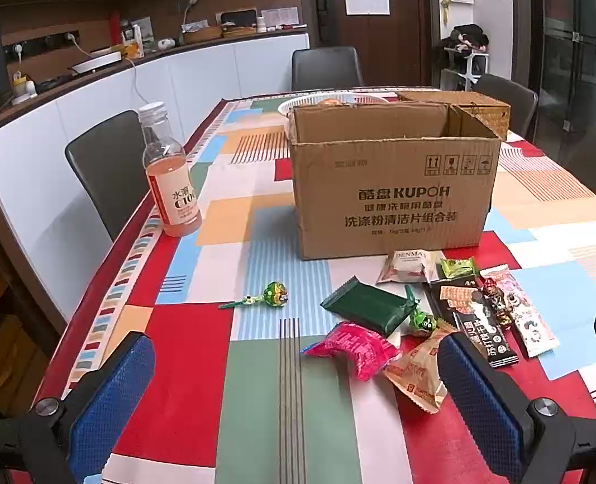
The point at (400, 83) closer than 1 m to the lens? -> no
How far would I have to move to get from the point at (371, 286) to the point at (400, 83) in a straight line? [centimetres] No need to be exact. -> around 256 cm
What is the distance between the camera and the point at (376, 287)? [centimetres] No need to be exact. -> around 35 cm
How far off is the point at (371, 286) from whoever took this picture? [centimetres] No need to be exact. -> around 36 cm
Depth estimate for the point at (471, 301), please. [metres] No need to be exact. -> around 0.31 m
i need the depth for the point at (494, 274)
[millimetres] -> around 347 mm
